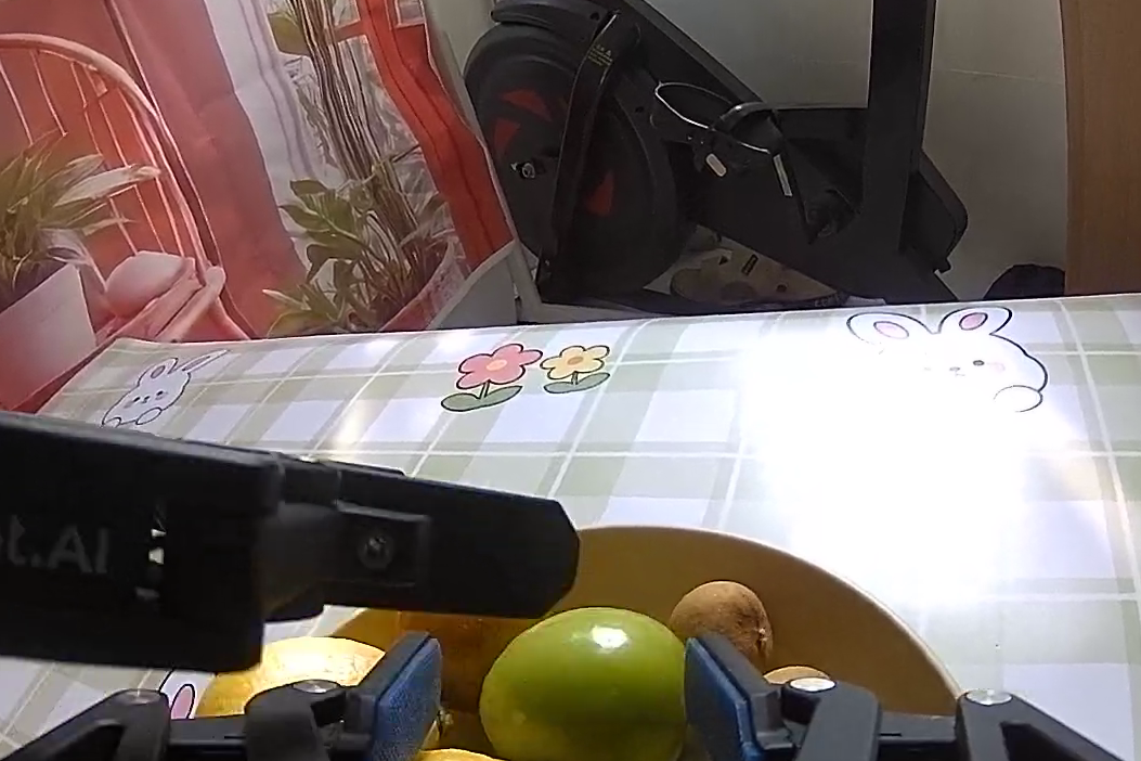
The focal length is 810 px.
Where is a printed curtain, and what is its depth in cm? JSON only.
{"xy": [21, 62], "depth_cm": 55.1}
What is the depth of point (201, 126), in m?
0.716
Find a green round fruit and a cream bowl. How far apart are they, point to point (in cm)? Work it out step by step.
Green round fruit: pixel (591, 698), depth: about 16.3 cm
Cream bowl: pixel (868, 604), depth: about 17.7 cm
Gap in the image plane: about 6.7 cm
Depth gap = 17.7 - 16.3 = 1.4 cm
Total distance = sqrt(gap in the image plane^2 + depth gap^2) = sqrt(6.7^2 + 1.4^2) = 6.8 cm
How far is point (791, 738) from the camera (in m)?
0.092
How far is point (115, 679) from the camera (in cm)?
27.4
